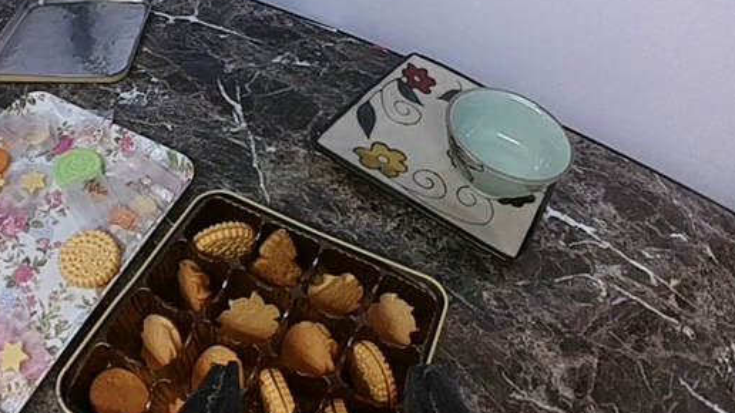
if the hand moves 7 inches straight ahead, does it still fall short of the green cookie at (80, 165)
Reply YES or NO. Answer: YES.
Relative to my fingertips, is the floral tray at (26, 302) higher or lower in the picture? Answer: The floral tray at (26, 302) is higher in the picture.
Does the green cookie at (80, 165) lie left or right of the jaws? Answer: My answer: left.
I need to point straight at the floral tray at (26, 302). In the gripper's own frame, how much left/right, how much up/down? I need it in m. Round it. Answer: The alignment correction needed for the floral tray at (26, 302) in the end effector's frame is 0.21 metres to the left and 0.14 metres down.
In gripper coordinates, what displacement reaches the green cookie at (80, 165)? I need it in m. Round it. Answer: Move the gripper 0.21 metres to the left, 0.10 metres down and 0.27 metres forward.
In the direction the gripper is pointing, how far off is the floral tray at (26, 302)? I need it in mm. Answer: 151 millimetres in the pointing direction.
